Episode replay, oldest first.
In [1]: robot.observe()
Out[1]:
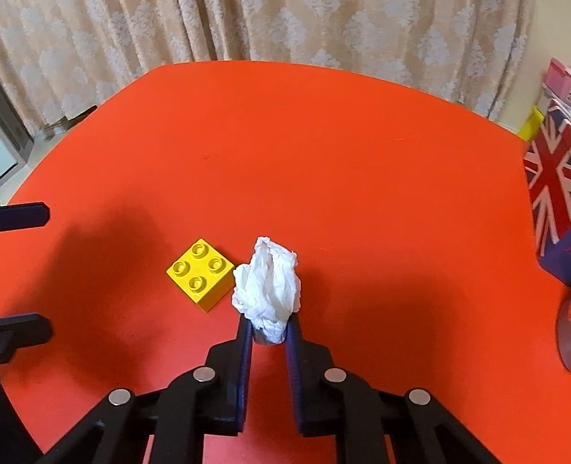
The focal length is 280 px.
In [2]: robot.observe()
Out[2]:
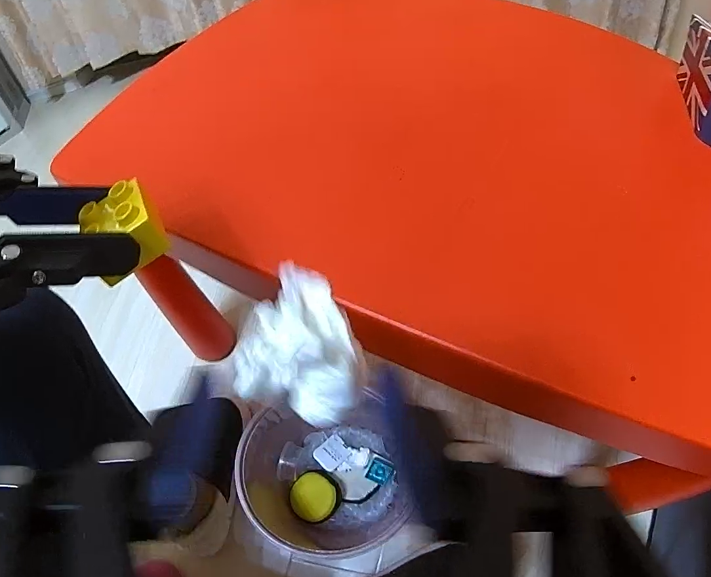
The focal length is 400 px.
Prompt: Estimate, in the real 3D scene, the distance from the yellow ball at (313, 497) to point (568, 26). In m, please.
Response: About 0.725m.

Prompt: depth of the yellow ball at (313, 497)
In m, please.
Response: About 0.505m.

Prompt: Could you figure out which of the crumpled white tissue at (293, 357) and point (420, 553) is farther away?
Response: Point (420, 553).

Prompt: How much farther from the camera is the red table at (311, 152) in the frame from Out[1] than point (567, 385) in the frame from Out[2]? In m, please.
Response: 0.058m.

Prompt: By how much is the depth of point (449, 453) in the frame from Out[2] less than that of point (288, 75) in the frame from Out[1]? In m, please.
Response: 0.252m.

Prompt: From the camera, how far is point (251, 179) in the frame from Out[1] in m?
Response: About 0.221m.

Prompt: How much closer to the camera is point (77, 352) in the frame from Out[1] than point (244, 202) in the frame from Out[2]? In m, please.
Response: 0.116m.

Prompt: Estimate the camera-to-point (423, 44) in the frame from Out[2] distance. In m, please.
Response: About 0.365m.

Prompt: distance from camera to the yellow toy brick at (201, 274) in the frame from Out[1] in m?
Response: About 0.153m.

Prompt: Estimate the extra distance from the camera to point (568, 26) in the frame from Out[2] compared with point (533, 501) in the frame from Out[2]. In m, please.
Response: About 0.325m.

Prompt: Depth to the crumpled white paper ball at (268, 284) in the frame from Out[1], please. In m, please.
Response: About 0.104m.

